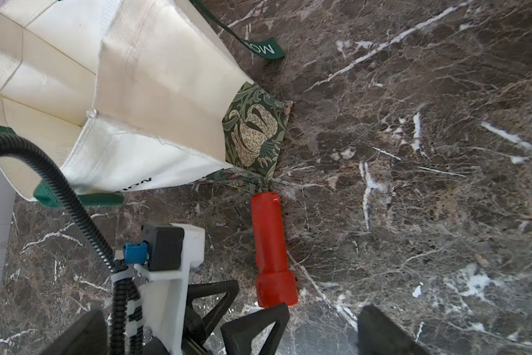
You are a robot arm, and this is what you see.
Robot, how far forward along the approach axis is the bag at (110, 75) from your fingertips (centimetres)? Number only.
14.7
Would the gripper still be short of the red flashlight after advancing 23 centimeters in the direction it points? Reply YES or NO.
NO
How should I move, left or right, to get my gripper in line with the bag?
left
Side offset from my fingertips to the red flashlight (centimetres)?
4.8 right
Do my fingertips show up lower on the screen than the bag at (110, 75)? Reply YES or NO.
YES
